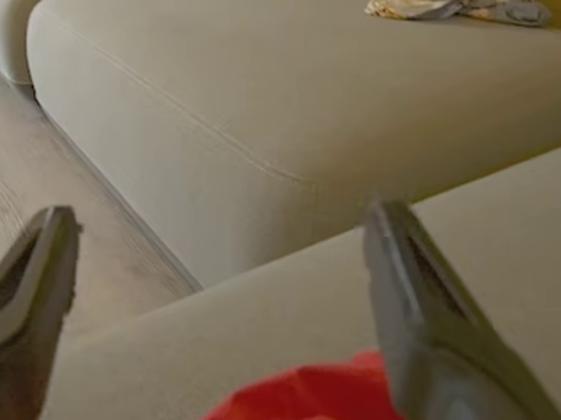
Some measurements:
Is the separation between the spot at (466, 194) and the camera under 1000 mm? Yes
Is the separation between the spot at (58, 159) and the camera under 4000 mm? Yes
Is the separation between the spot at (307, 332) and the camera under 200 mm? No
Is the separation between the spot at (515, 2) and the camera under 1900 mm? Yes
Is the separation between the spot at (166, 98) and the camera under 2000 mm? Yes
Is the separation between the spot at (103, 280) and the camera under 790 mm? No
